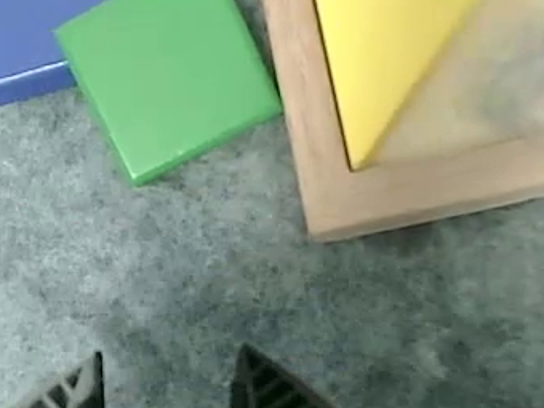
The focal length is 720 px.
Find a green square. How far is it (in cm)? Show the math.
Pixel: (167, 64)
Edge pixels: (93, 107), (246, 28)
Size in the image = sqrt((246 - 93)^2 + (107 - 28)^2) = 172 px
Physical size ≈ 3.4 cm
Depth = focal length * physical size / size in the image = 720 * 3.4 / 172 = 14.2 cm
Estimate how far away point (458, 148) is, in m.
0.133
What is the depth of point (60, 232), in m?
0.156
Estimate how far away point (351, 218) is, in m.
0.132
